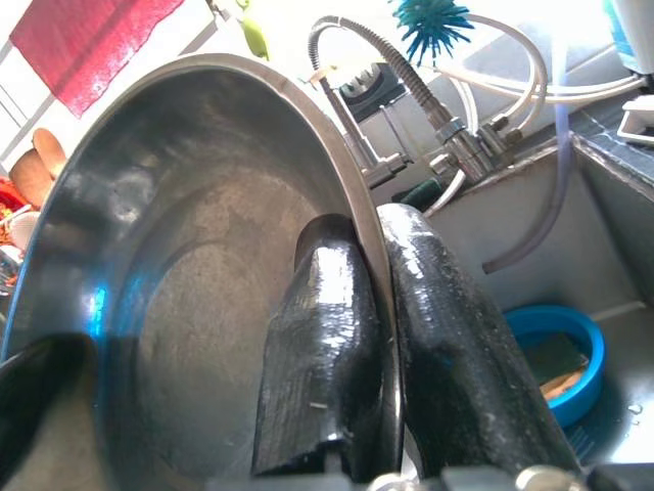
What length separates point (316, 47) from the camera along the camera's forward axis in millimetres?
477

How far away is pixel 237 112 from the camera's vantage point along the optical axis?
13.0cm

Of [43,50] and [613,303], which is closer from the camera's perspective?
[613,303]

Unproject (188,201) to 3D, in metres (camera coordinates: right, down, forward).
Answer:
(-0.058, -0.016, 0.172)

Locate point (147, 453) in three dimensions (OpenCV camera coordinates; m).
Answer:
(-0.071, 0.085, 0.160)

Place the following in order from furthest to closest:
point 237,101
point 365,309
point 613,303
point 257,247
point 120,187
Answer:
1. point 613,303
2. point 120,187
3. point 257,247
4. point 237,101
5. point 365,309

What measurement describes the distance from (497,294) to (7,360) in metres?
0.500

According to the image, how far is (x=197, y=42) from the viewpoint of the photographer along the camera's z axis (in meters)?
0.583

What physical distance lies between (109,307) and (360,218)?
15.9 centimetres

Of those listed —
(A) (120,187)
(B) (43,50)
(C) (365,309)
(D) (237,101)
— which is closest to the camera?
(C) (365,309)

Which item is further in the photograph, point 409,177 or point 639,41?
point 409,177

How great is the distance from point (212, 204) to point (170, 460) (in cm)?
10.1

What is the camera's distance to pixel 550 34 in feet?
1.400

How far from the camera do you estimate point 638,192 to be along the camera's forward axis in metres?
0.258

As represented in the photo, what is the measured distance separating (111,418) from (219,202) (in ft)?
0.341

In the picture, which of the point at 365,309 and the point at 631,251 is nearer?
the point at 365,309

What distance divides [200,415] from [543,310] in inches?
17.63

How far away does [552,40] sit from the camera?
427mm

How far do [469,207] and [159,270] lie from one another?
399 millimetres

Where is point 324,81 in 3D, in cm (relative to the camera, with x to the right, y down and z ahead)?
(-0.1, -19.7, 50.4)

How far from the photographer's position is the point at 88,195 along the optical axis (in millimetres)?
175

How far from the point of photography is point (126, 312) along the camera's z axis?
0.614 ft

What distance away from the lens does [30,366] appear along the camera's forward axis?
15.3cm
